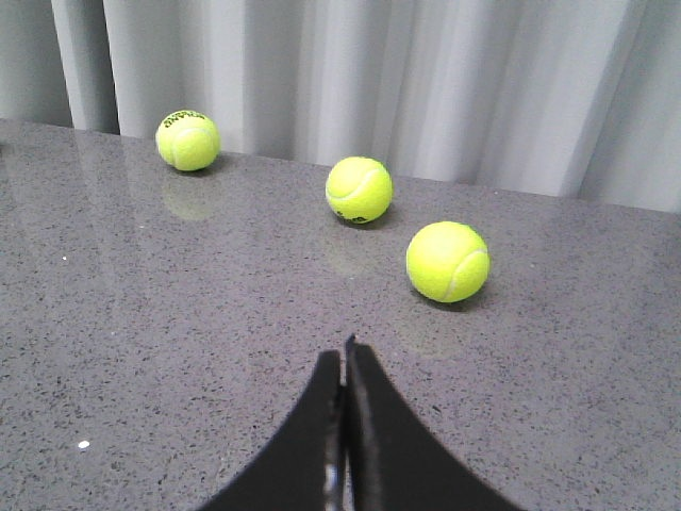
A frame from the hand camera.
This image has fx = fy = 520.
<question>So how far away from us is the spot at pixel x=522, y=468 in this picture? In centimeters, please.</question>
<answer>Roughly 31.1 cm.</answer>
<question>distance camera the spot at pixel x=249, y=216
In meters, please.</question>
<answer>Roughly 0.530 m.</answer>
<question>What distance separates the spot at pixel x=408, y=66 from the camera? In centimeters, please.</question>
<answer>Roughly 61.3 cm.</answer>
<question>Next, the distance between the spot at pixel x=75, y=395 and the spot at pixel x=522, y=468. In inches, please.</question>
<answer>Roughly 10.8 in.</answer>
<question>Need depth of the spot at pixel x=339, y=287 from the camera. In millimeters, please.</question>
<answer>Roughly 443 mm.</answer>
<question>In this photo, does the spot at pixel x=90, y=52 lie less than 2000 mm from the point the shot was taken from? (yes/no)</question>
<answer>Yes.</answer>
